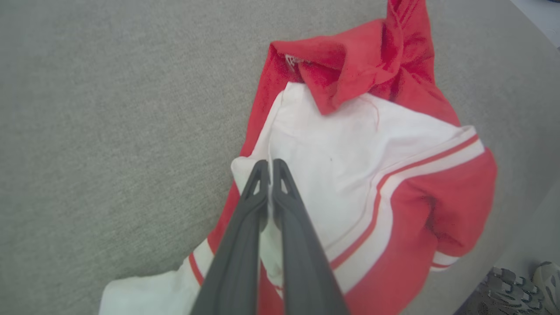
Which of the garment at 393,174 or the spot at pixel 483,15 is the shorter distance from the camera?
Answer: the garment at 393,174
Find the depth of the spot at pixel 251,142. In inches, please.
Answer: about 6.3 inches
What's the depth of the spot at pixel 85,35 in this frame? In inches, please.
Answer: about 7.2 inches
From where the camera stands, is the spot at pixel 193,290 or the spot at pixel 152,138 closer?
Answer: the spot at pixel 193,290
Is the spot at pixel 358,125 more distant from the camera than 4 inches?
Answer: yes
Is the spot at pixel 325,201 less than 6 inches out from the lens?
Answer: yes
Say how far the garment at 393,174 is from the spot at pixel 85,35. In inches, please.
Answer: about 10.8 inches
